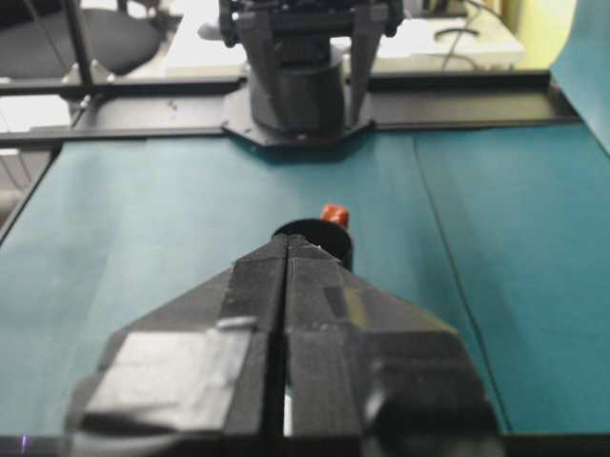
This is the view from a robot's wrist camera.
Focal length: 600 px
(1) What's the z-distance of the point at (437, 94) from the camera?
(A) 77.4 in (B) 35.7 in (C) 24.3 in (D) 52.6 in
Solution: B
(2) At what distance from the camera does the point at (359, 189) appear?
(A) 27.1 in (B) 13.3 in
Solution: A
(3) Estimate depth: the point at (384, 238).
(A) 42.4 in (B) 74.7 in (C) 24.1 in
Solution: C
